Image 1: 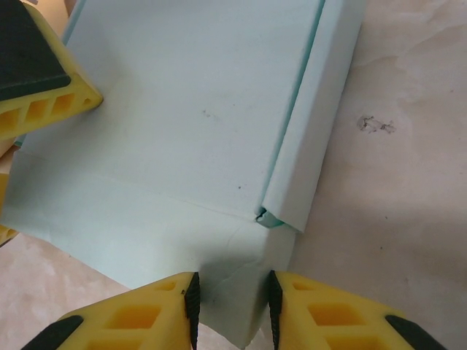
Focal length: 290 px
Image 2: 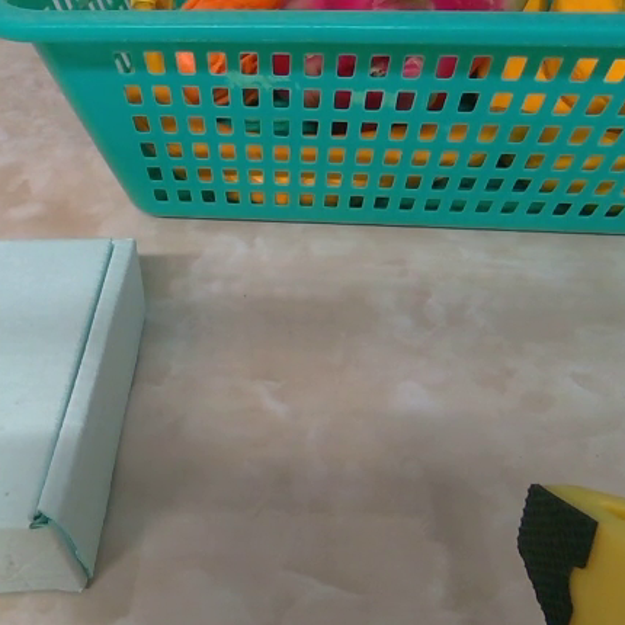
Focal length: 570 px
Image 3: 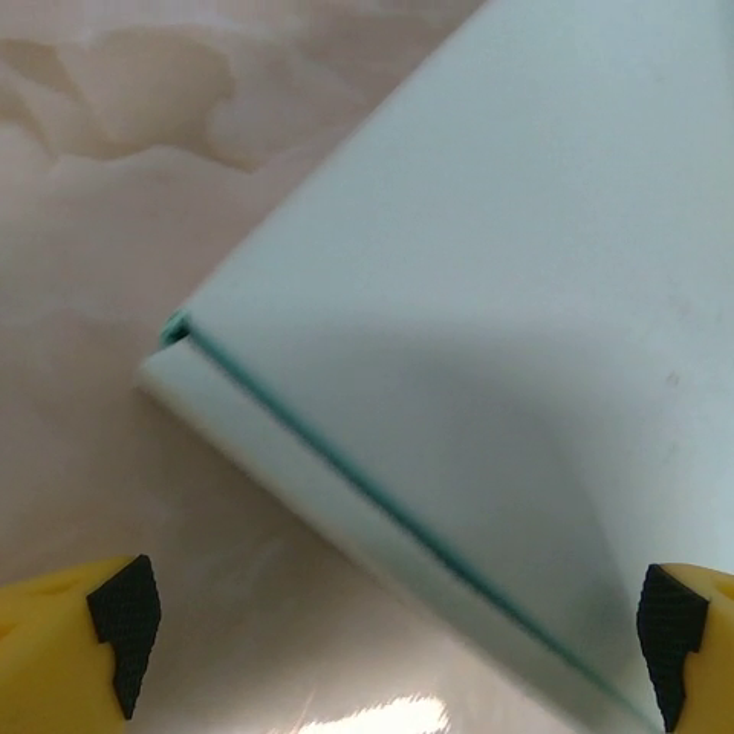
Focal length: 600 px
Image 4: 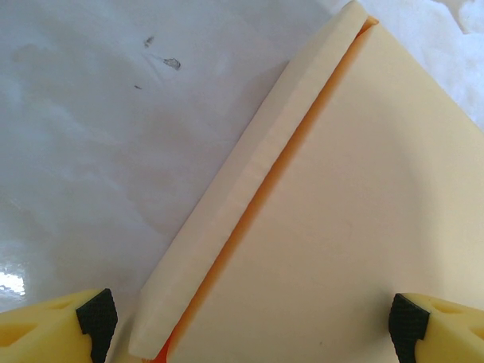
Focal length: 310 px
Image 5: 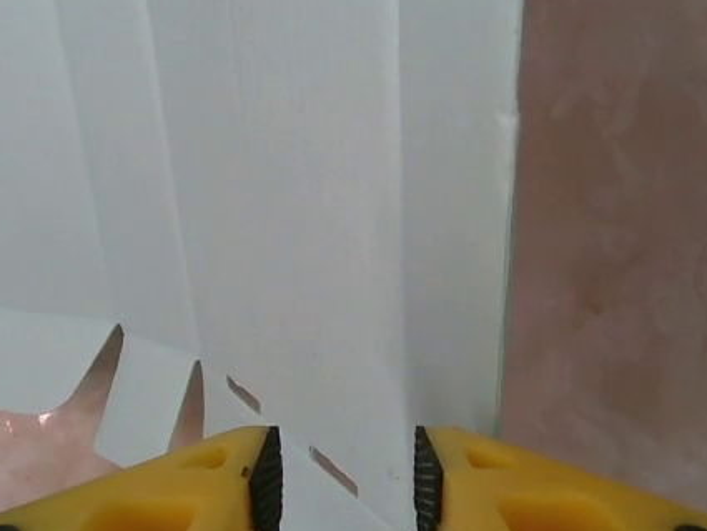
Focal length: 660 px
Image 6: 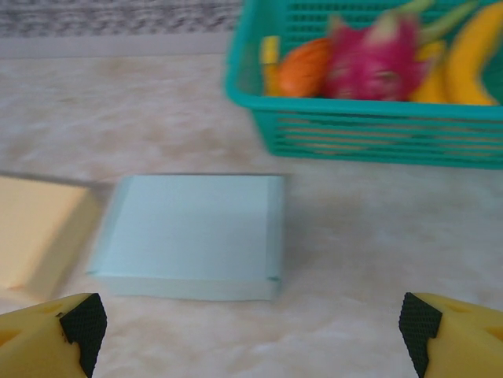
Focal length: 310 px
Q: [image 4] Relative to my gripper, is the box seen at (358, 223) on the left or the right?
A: right
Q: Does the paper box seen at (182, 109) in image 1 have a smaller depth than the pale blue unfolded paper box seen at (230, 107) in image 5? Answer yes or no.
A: yes
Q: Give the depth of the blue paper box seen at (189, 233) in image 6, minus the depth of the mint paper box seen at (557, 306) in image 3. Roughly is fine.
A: 162 millimeters
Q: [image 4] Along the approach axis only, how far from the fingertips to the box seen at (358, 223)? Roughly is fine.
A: 6 millimeters
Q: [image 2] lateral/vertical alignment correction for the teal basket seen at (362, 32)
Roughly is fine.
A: 33 millimeters to the right, then 70 millimeters up
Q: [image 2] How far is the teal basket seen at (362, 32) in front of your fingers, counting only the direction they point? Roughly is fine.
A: 111 millimeters
